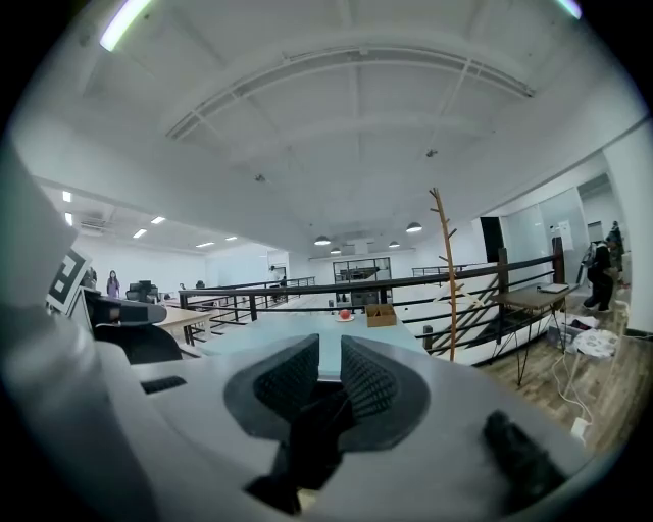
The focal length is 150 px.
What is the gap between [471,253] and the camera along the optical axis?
12.917ft

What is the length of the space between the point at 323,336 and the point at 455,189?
5835mm

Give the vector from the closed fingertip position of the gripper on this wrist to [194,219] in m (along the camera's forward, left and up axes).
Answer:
(2.164, 2.497, 0.801)

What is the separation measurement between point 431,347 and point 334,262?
588.4cm

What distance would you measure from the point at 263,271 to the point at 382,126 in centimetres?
633.8

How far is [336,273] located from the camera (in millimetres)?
7763

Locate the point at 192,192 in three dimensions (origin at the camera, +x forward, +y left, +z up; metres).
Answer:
(2.121, 2.496, 1.237)

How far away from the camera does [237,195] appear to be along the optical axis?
10.550 ft

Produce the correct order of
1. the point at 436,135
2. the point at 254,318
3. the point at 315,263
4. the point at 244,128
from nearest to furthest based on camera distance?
the point at 254,318
the point at 244,128
the point at 436,135
the point at 315,263

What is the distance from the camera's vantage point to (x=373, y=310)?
107.9 centimetres

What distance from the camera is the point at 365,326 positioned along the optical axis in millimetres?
1007

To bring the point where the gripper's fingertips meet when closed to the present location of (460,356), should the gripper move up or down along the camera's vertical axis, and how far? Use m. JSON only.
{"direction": "down", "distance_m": 1.079}

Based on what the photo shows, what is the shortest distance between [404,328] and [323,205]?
5056 millimetres

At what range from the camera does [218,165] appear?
100.14 inches

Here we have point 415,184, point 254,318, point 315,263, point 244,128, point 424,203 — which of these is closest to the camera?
point 254,318

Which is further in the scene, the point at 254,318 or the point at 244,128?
the point at 244,128

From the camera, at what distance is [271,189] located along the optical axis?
4.060 meters

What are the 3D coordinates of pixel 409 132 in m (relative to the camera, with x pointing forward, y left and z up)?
(2.360, -1.611, 2.579)

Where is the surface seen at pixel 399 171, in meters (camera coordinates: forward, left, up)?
(3.648, -1.900, 2.402)

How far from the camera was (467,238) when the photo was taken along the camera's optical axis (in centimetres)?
409.3

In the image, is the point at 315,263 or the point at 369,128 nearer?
the point at 369,128

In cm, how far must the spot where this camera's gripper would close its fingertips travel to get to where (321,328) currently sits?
104.4

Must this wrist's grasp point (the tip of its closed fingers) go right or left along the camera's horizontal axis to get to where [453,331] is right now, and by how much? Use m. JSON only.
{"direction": "right", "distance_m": 0.954}

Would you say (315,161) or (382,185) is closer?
(315,161)

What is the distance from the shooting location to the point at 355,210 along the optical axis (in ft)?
18.882

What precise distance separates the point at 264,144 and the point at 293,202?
243.9cm

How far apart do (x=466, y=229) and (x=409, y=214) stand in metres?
2.455
